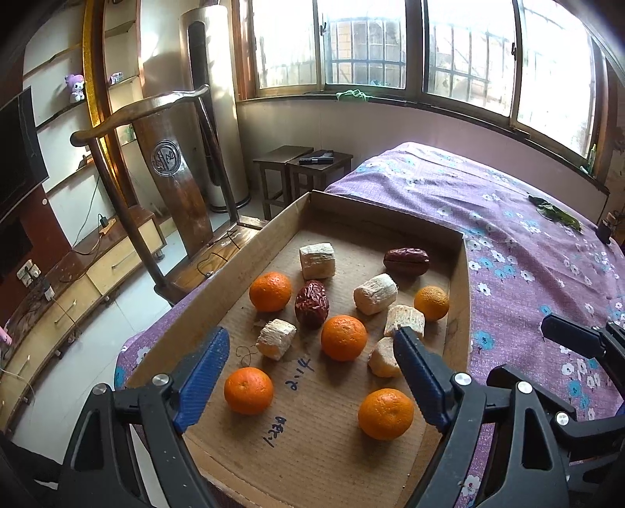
**what's the gap in depth from the spot at pixel (x=197, y=329) to the spot at pixel (x=465, y=100)**
About 81.1 cm.

**what's the gap in depth from the spot at pixel (x=434, y=298) to the spot at pixel (x=487, y=208)**
About 17.0 cm.

**what's the gap in depth from the spot at pixel (x=222, y=187) to the spot at pixel (x=156, y=228)**
About 57.8 cm.

**How far back from the lens is the spot at pixel (x=319, y=266)?**
About 21.6 cm.

**The spot at pixel (x=487, y=208) is how far from the spot at pixel (x=156, y=228)?**
About 168.8 cm.

